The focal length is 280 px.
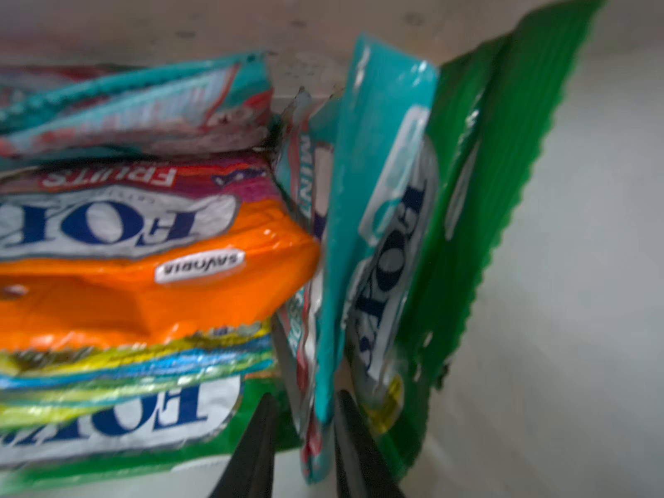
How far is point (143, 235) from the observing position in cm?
8.3

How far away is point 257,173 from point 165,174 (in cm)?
3.5

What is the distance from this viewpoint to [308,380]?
3.61 inches

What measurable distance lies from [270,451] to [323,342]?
31 mm

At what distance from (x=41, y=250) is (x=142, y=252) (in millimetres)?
31

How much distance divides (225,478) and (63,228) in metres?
0.09

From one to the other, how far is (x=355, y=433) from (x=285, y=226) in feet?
0.19

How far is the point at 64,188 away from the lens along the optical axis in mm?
88

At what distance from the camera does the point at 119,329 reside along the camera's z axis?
75 millimetres

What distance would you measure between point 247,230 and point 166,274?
1.07 inches

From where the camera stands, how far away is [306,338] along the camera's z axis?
0.09 metres

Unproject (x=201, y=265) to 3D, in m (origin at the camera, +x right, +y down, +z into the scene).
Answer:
(-0.040, 0.005, 0.082)

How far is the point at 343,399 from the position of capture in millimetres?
87

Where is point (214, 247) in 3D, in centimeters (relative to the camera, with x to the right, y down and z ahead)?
(-3.6, 0.0, 8.1)

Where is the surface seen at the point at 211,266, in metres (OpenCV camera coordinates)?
(-0.038, 0.005, 0.083)

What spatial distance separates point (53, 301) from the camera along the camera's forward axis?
0.07m

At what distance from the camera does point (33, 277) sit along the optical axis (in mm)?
74

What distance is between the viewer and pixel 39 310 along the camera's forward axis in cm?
7.0
